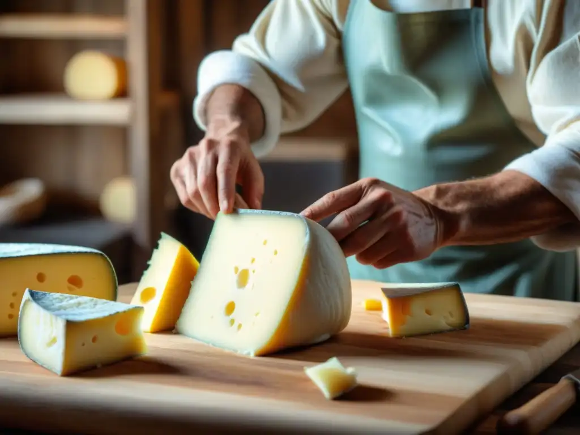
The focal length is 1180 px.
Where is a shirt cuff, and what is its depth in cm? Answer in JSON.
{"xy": [246, 79], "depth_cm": 159.6}
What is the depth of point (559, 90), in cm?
136.8
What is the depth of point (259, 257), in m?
1.240
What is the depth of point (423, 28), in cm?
149.7
